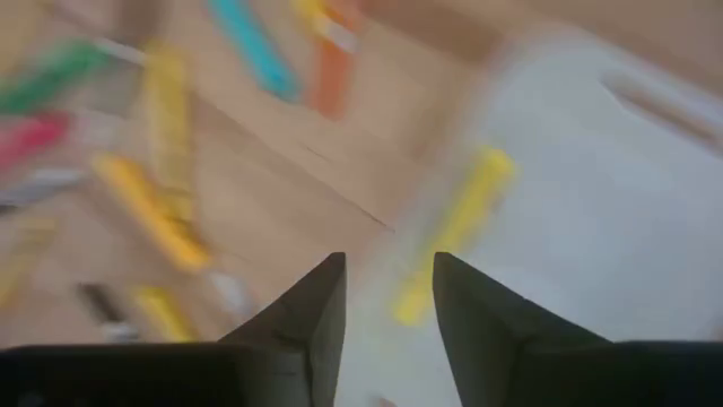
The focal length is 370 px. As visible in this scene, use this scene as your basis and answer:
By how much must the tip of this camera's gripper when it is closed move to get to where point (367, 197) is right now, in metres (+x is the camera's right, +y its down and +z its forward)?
(-0.003, -0.024, 0.151)

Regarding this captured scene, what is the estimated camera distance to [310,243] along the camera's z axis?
0.274m

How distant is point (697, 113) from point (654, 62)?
1.43 inches

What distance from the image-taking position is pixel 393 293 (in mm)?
256

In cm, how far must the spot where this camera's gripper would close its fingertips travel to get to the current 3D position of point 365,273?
15.6

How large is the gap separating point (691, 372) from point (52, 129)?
0.460 meters

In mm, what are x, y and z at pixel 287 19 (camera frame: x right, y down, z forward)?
(-53, -139, 274)

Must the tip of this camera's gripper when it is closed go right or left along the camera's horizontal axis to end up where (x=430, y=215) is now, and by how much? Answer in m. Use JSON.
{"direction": "right", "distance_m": 0.039}

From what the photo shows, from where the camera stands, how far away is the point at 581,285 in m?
0.221

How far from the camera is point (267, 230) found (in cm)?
28.4

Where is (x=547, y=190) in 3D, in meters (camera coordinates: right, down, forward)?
(0.117, -0.009, 0.225)

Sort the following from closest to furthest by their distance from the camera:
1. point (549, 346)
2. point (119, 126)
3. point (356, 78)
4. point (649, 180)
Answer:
point (549, 346) → point (649, 180) → point (356, 78) → point (119, 126)

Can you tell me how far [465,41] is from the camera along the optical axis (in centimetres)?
23.7

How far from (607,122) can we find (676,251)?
0.271 feet

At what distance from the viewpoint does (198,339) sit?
302mm

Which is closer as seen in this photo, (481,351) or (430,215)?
(481,351)

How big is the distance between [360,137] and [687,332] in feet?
0.744

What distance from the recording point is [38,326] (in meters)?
0.364

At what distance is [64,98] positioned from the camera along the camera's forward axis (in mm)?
343

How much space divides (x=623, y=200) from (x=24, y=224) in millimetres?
514

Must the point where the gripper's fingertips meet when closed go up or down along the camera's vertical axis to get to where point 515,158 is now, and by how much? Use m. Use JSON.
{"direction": "up", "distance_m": 0.048}

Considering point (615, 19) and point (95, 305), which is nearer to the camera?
point (615, 19)

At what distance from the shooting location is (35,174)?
35.8 cm

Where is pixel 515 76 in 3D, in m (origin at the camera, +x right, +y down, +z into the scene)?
(0.099, -0.081, 0.229)

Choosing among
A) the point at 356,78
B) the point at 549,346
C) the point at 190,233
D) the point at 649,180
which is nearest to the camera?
the point at 549,346

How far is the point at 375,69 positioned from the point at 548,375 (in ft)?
0.772

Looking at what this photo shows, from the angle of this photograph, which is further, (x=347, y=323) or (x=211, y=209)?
(x=211, y=209)
